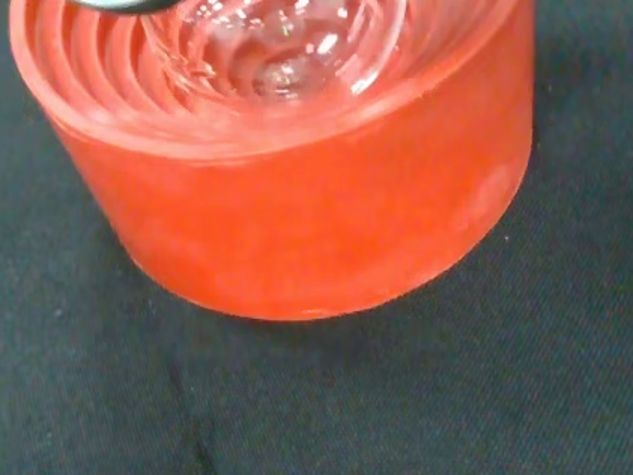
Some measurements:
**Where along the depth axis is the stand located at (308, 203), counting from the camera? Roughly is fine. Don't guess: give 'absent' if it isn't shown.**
0.15 meters

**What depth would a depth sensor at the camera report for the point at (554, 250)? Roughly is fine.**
0.18 meters

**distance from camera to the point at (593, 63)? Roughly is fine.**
0.20 meters

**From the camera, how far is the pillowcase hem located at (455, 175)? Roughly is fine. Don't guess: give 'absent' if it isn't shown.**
absent

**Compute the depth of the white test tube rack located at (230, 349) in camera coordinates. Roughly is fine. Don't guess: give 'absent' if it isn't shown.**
absent

